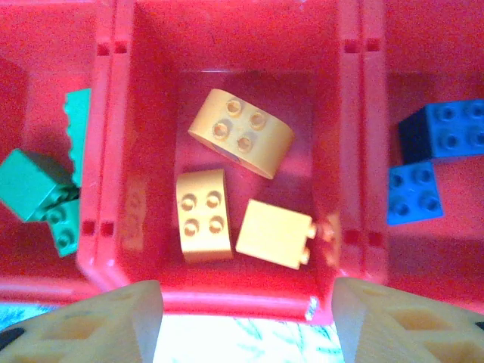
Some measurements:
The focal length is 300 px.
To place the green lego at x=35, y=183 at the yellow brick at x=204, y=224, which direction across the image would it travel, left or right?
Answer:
right
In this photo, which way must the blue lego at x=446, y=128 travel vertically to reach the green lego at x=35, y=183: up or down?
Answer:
down
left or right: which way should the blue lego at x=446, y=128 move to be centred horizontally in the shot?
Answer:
left
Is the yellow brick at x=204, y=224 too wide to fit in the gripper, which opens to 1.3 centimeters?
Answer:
yes
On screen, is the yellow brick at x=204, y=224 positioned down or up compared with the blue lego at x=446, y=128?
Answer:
down
